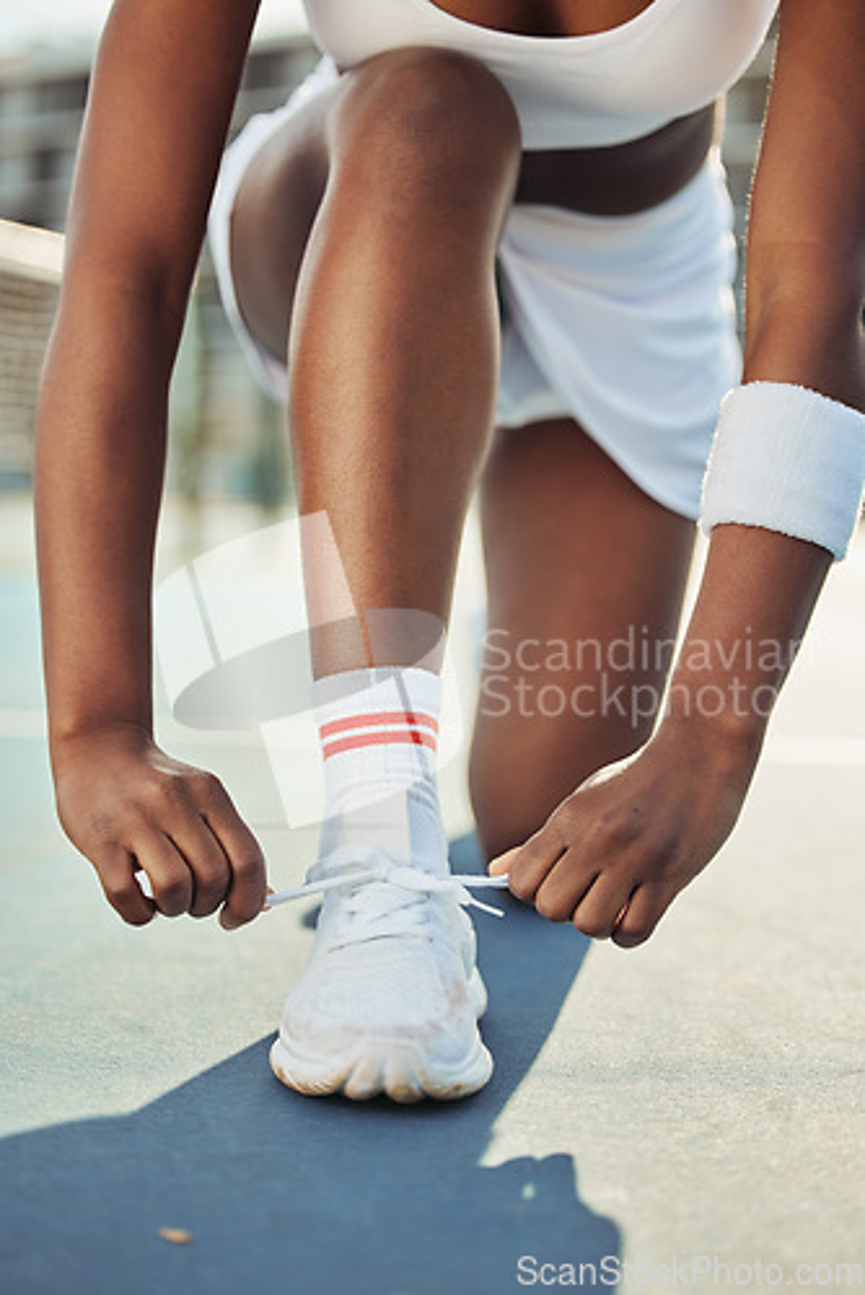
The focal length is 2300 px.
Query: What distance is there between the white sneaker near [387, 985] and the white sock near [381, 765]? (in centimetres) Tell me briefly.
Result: My estimate is 11.6 cm.
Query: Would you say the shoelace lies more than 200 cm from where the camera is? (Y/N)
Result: N
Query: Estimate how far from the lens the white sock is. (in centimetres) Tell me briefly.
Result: Maybe 113.7 cm.
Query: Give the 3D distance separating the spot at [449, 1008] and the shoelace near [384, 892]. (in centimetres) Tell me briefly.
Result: Roughly 6.7 cm.
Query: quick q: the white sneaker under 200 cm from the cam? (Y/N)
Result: Y
